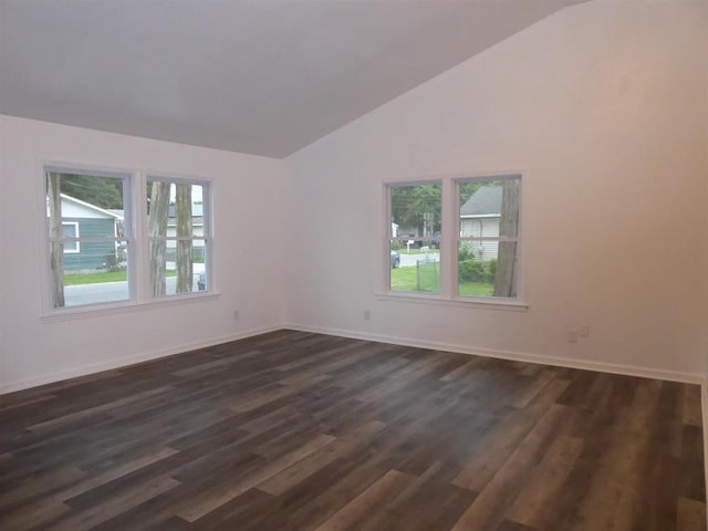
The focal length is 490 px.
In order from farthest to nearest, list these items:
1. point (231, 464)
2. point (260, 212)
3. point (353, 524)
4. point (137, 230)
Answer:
point (260, 212) → point (137, 230) → point (231, 464) → point (353, 524)

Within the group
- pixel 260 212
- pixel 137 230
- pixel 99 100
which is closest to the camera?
pixel 99 100

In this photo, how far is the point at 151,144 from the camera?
527 centimetres

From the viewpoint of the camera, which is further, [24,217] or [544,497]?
[24,217]

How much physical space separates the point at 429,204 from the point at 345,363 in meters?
2.12

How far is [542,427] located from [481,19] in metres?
3.53

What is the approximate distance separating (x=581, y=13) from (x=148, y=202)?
15.6 ft

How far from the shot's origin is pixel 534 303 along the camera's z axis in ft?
16.6

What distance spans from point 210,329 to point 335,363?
5.95 ft

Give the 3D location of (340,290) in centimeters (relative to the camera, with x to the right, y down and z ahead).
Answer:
(-18, 33, 648)

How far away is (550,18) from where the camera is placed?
478cm

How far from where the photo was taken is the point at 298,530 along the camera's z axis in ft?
7.37

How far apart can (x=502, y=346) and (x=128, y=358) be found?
3.94 m

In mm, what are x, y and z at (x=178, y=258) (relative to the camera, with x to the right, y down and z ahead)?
(-2061, -85, 5797)

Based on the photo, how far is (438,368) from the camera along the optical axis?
4898 millimetres

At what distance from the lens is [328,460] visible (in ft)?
9.64

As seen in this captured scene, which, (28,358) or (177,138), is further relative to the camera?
(177,138)

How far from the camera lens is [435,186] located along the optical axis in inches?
227

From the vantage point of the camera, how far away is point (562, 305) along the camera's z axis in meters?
4.92

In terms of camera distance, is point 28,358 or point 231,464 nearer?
point 231,464

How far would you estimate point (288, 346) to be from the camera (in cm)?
589

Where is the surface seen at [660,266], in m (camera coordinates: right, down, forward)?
(2.78, 0.01, 4.46)

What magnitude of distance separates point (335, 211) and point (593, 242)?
310cm
